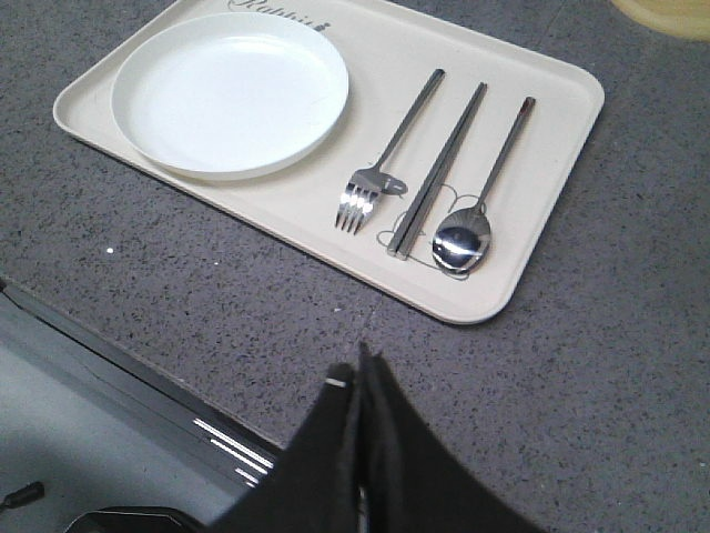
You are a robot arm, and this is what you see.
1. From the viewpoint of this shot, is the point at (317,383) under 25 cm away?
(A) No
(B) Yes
A
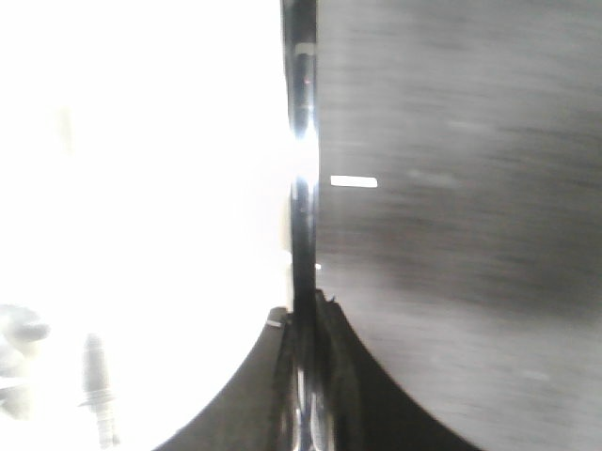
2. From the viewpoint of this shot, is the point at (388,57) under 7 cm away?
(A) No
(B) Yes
A
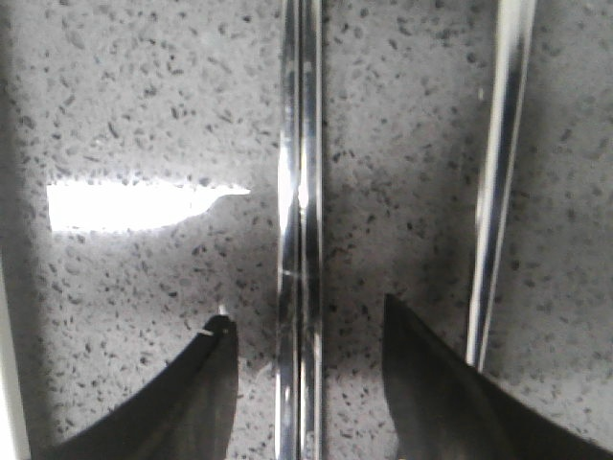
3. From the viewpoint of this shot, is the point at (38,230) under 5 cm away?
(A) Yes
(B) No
B
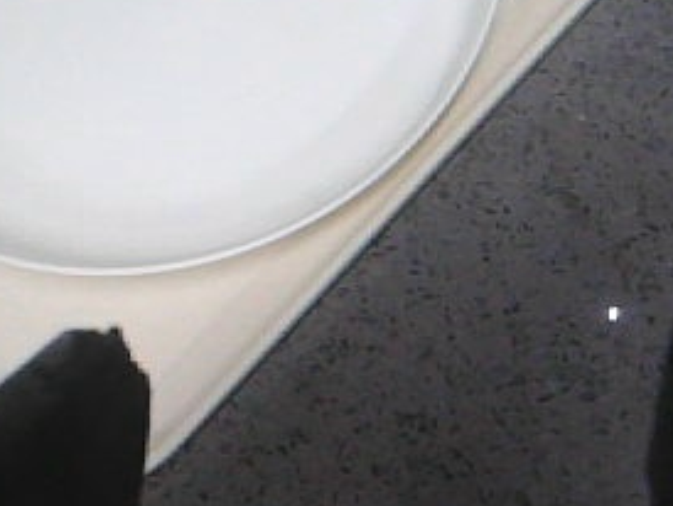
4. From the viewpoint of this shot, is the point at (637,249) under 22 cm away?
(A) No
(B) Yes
A
